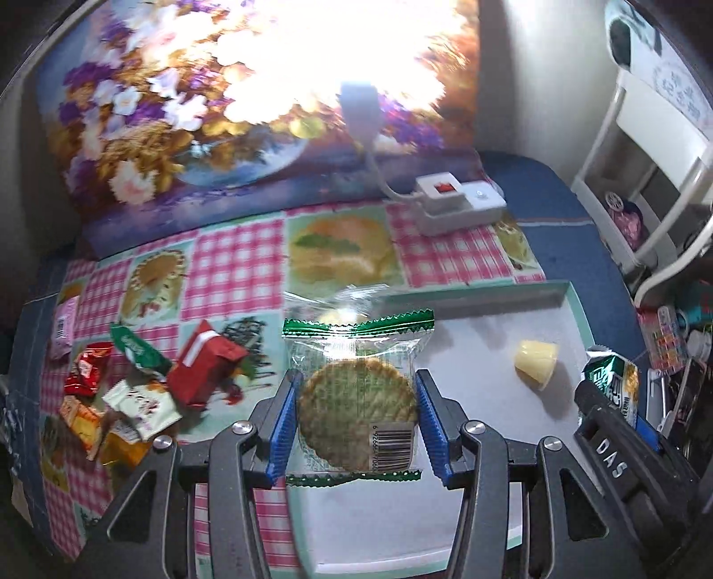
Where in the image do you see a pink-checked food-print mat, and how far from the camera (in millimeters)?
(232, 263), 288 millimeters

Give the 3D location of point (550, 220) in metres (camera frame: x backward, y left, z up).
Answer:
(-0.310, -0.284, 0.125)

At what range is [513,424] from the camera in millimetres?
198

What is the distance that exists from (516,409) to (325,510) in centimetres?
18.6

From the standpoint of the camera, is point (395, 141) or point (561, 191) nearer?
point (395, 141)

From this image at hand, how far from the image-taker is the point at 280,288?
0.888 ft

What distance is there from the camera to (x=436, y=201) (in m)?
0.257

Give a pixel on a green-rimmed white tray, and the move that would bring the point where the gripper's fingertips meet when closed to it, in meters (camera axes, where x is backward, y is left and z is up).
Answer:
[575, 303], offset (-0.093, -0.235, 0.038)

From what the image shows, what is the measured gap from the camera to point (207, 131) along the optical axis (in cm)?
22.7

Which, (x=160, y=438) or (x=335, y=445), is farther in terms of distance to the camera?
(x=335, y=445)

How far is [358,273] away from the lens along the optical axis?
27.6 cm

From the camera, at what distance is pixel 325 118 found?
0.796ft

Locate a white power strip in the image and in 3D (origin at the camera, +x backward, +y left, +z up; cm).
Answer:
(459,200), at (-26.4, -11.2, 11.4)

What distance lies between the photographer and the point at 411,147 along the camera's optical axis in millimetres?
275

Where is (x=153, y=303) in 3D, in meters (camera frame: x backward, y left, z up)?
(-0.269, 0.247, 0.003)

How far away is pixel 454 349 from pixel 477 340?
2.6 cm

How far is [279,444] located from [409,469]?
0.057 metres

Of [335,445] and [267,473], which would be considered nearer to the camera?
[267,473]

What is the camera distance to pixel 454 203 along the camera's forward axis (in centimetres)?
26.6

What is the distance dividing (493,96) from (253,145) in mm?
364
